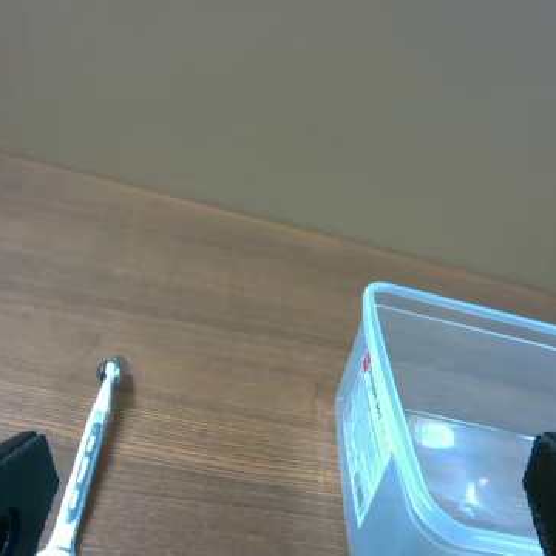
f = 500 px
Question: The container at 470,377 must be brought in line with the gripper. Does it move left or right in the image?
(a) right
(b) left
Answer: b

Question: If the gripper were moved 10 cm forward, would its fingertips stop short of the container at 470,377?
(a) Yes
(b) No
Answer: a

